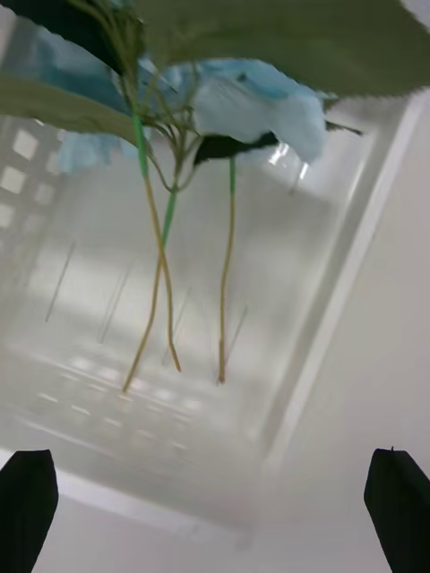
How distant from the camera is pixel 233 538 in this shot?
28.8 centimetres

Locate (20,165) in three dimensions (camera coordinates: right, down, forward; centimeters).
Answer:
(-13.8, -8.7, 24.9)

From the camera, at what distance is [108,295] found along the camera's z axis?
1.003ft

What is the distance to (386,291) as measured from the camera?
0.315 m

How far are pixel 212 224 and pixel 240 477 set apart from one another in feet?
0.757

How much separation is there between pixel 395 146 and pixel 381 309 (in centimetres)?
13.9

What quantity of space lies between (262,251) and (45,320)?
19.8 centimetres

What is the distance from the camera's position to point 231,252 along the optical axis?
0.308m

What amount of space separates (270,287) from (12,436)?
23.5cm

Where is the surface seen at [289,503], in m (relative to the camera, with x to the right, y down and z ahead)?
(0.071, 0.201, 0.322)

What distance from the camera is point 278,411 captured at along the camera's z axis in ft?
1.011

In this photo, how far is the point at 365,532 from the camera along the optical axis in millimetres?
326

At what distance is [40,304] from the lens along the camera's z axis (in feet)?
0.997

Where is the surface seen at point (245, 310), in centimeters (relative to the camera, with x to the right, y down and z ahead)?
(2.8, 2.1, 31.1)

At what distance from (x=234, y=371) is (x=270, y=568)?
19.2 centimetres

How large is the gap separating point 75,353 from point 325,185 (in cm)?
26.4

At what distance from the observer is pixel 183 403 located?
0.313 meters

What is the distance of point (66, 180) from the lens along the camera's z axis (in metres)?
0.300
